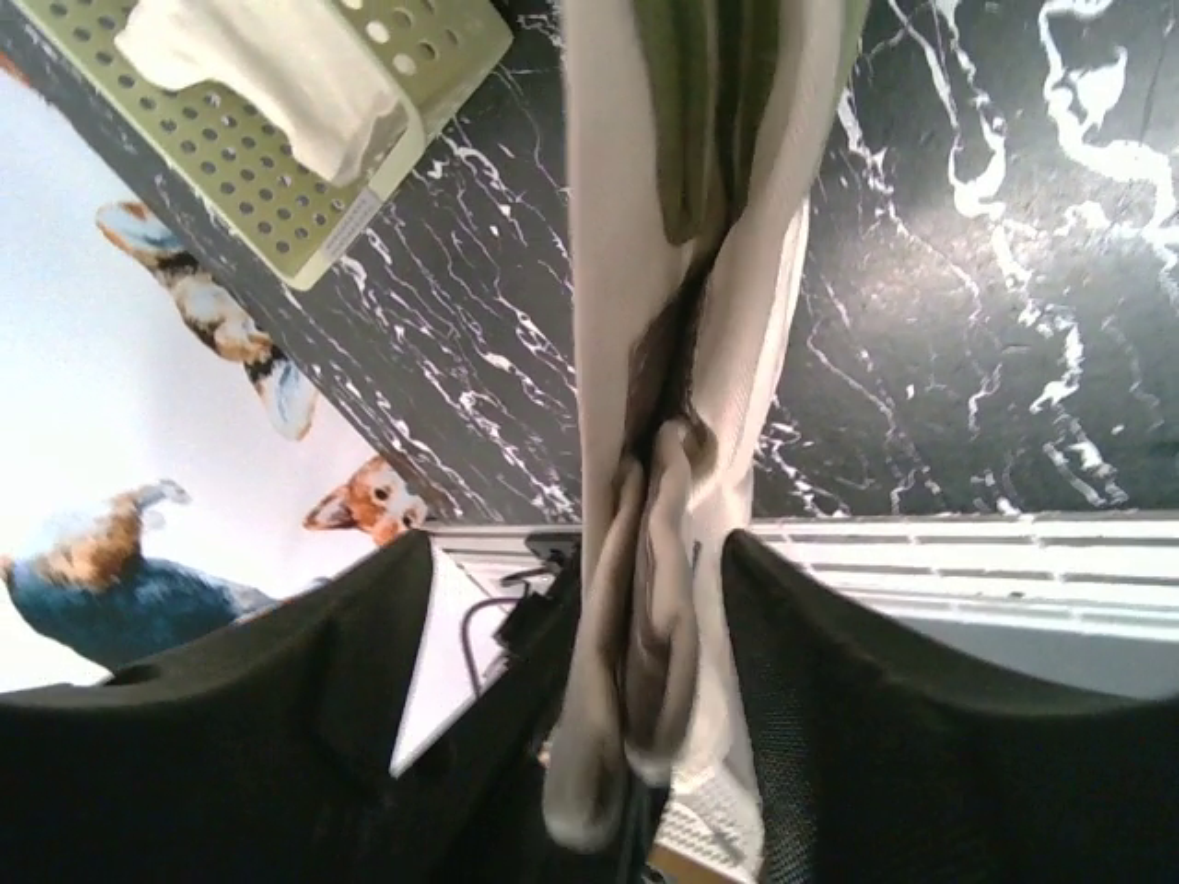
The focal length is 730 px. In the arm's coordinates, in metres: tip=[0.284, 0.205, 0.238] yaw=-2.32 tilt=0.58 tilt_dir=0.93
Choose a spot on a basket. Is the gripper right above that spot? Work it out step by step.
Basket: at (439, 46)
Going straight down, the gripper lands at: (920, 100)
Gap right in the image ~ -0.185 m
Gap up in the image ~ -0.008 m (measured parallel to the ground, though from here the point appears above the landing spot)
Image right, in the arm's axes = (cos(yaw), sin(yaw)) = (cos(-2.32), sin(-2.32)) = (-0.681, -0.732)
Image up, in the arm's axes = (-sin(yaw), cos(yaw)) = (0.732, -0.681)
Move = gap right * image right + gap up * image up = -0.185 * (-0.681, -0.732) + (-0.008) * (0.732, -0.681) = (0.120, 0.141) m
Goal = tip + move = (0.284, 0.205) + (0.120, 0.141) = (0.404, 0.346) m
Distance to move = sqrt(0.120**2 + 0.141**2) = 0.185 m
Lined up (within 0.02 m)? 0.185 >= 0.02, so no
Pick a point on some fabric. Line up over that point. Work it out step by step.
Fabric: at (291, 63)
Going straight down, the gripper lands at: (920, 100)
Gap right in the image ~ -0.296 m
Gap up in the image ~ -0.044 m (measured parallel to the ground, though from here the point appears above the landing spot)
Image right, in the arm's axes = (cos(yaw), sin(yaw)) = (cos(-2.32), sin(-2.32)) = (-0.681, -0.732)
Image up, in the arm's axes = (-sin(yaw), cos(yaw)) = (0.732, -0.681)
Move = gap right * image right + gap up * image up = -0.296 * (-0.681, -0.732) + (-0.044) * (0.732, -0.681) = (0.169, 0.247) m
Goal = tip + move = (0.284, 0.205) + (0.169, 0.247) = (0.453, 0.452) m
Distance to move = sqrt(0.169**2 + 0.247**2) = 0.299 m
Lined up to begin with (within 0.02 m)? 0.299 >= 0.02, so no
